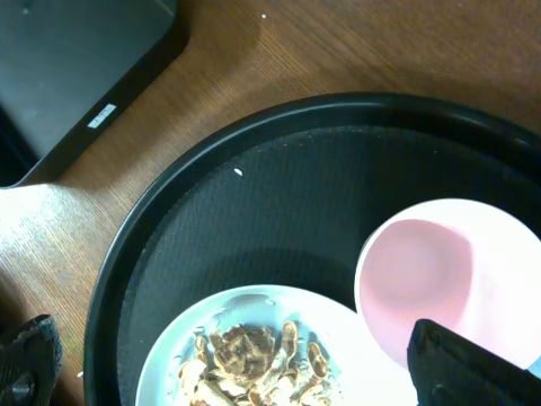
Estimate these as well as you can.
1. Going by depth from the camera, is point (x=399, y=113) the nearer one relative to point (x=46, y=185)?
yes
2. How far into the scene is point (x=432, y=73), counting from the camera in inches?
Estimated at 9.8 inches.
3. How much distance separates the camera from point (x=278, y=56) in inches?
About 10.2 inches from the camera.
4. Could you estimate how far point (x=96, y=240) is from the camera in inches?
That's 10.7 inches.
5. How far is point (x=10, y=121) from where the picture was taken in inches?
Point (x=10, y=121) sits about 11.1 inches away.
